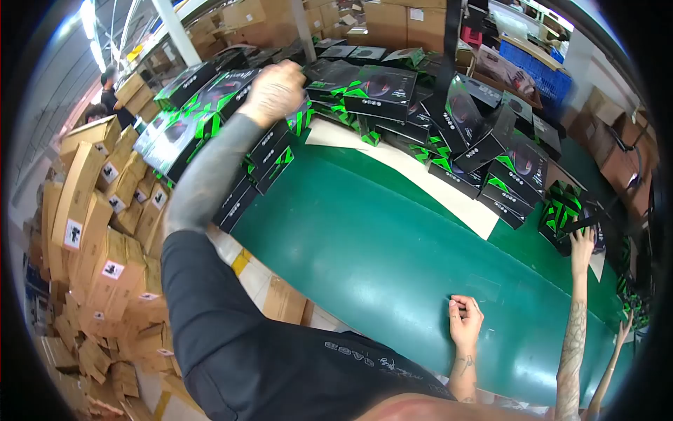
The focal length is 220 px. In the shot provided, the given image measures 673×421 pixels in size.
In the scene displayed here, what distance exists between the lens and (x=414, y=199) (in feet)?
1.797

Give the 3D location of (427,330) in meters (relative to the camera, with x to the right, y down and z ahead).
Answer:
(0.200, 0.256, 0.406)

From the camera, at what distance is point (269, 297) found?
99.2 cm

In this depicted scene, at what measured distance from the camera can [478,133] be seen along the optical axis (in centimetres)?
44.7

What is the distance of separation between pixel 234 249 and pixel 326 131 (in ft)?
3.666

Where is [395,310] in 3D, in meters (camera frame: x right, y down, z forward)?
(0.130, 0.212, 0.442)

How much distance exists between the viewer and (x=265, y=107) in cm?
32.5

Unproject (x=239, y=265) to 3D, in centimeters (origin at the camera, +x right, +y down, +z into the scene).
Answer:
(-63.7, 32.1, 126.1)

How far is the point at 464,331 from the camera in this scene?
1.092 feet

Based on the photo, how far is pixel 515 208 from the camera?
42.3 centimetres

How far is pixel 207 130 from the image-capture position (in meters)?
0.332

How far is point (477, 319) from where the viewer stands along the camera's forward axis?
1.105ft

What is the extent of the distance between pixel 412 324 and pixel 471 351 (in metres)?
0.155

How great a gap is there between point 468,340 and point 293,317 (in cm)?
84.6

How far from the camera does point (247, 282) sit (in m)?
1.198

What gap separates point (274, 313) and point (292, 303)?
0.106m
